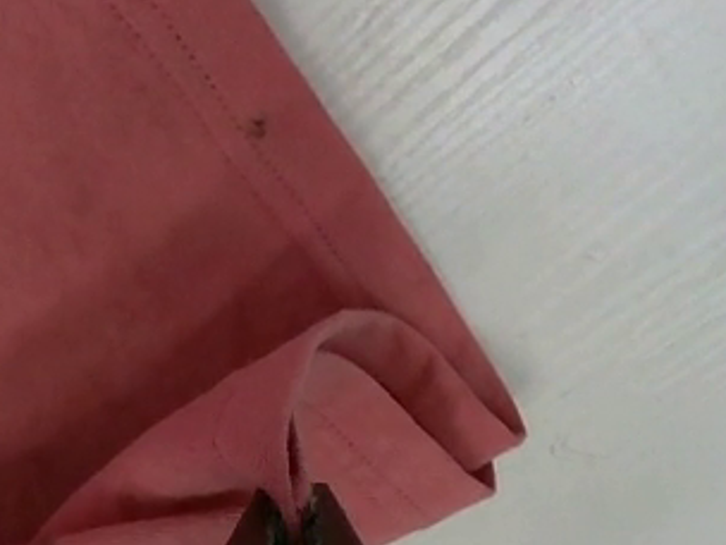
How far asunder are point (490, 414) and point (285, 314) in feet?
0.167

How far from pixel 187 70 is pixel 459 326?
7.8 centimetres

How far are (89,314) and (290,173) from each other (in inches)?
2.01

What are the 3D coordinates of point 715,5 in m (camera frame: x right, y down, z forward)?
(0.066, -0.049, 0.185)

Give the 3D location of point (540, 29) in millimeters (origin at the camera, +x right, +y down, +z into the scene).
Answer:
(33, -45, 182)

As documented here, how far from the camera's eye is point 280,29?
0.575ft

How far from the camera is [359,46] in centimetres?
17.8

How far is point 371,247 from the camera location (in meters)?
0.195

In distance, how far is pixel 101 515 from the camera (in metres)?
0.193

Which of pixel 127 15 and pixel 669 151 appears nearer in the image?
pixel 127 15

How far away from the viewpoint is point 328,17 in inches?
6.91

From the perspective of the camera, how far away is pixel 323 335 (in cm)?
18.9

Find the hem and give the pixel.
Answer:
[294, 500]

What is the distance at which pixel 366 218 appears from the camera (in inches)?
7.55

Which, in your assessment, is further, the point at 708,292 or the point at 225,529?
the point at 708,292

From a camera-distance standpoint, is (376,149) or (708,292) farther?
(708,292)

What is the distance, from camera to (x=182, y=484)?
0.182 meters

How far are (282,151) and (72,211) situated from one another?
0.043m
